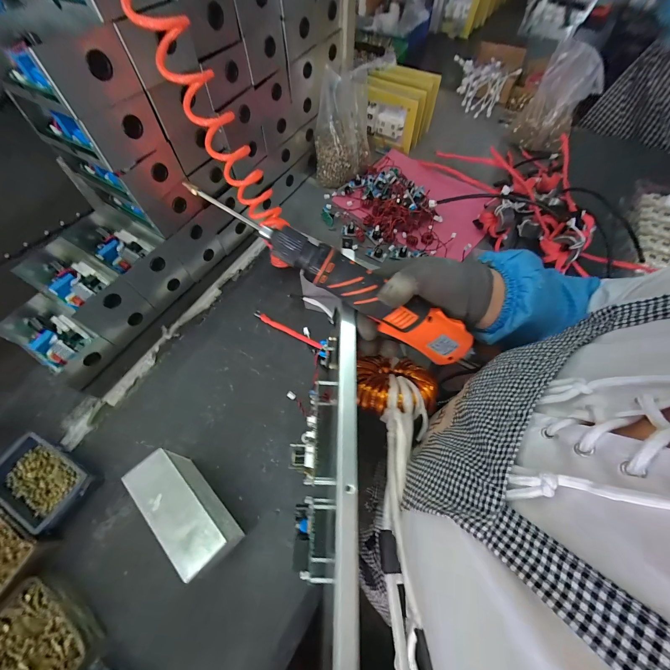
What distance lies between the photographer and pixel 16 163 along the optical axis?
2.410 ft

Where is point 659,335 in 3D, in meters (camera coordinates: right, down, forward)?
(0.207, 0.000, 0.190)

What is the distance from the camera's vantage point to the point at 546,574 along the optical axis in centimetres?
13.6

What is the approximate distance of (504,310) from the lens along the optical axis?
33.2cm

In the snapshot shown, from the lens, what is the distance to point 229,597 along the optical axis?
44.4 centimetres

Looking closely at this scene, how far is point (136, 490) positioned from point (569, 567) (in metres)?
0.473

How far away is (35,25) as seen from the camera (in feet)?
1.530

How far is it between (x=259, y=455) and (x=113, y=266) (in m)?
0.494

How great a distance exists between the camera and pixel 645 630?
0.346 feet

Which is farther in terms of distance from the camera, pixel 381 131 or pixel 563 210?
pixel 381 131

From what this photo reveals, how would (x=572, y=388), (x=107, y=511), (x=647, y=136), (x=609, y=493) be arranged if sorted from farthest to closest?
(x=647, y=136) > (x=107, y=511) > (x=572, y=388) > (x=609, y=493)

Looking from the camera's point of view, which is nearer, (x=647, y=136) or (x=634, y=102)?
(x=634, y=102)

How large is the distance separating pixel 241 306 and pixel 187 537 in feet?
1.478

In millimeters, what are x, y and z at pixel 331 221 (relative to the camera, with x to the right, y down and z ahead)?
(-9, -309, 814)

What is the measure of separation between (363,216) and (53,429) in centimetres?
82.8

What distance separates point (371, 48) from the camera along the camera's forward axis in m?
1.274

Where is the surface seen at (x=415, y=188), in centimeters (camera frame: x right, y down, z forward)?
(22.9, -42.0, 85.2)

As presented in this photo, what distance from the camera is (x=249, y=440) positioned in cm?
54.5

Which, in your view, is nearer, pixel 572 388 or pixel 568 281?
pixel 572 388

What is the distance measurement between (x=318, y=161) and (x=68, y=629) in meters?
1.085

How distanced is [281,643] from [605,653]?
48.6 centimetres

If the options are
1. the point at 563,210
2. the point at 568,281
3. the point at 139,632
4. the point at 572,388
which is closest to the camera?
the point at 572,388

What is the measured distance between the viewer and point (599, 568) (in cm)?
12.4
